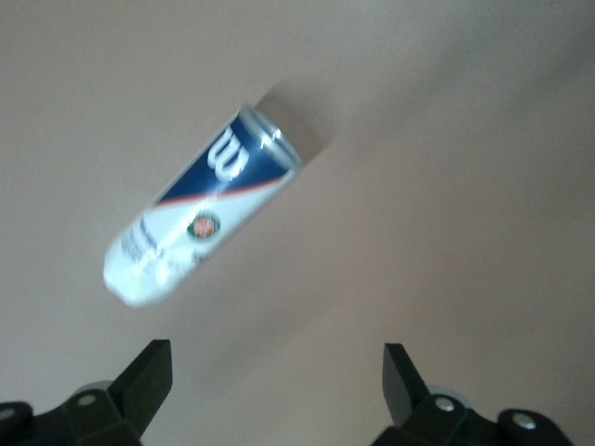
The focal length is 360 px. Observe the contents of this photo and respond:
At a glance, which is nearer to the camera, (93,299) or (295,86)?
(295,86)

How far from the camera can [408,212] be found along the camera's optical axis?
0.375m

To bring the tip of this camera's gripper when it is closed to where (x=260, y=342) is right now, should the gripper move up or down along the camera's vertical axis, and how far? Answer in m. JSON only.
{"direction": "down", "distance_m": 0.078}

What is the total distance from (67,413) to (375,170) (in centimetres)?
31.7

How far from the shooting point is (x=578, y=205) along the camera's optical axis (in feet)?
1.197

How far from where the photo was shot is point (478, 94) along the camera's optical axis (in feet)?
1.095

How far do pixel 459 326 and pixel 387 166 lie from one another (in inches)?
8.28

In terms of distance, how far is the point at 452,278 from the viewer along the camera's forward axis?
398 mm

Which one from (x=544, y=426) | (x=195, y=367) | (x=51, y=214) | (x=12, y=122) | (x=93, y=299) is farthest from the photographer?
(x=195, y=367)

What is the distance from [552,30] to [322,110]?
0.212m

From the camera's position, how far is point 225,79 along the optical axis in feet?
1.109

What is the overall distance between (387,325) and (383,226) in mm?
124

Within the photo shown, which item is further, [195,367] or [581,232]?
[195,367]

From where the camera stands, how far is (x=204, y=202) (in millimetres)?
302

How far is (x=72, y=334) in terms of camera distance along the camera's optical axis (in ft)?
1.455

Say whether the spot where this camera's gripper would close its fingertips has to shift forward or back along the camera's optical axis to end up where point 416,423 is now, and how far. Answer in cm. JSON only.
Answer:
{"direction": "back", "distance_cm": 7.0}

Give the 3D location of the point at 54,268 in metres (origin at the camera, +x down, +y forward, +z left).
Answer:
(0.049, 0.413, 0.285)

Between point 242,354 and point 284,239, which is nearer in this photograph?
point 284,239

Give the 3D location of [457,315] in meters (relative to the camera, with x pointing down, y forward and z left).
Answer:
(0.102, 0.413, -0.181)

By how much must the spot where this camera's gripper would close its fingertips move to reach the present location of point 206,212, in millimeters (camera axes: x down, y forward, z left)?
(-75, 142, 69)

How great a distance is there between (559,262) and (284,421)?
1.263ft

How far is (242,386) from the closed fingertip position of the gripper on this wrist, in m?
0.335

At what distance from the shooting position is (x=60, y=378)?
0.468 meters

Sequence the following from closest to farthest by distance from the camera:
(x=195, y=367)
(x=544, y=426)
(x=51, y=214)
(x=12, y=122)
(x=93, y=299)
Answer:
(x=544, y=426) < (x=12, y=122) < (x=51, y=214) < (x=93, y=299) < (x=195, y=367)

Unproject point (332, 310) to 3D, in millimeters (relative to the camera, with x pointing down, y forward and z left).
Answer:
(97, 418, -37)

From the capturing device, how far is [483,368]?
436 mm

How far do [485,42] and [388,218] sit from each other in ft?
0.600
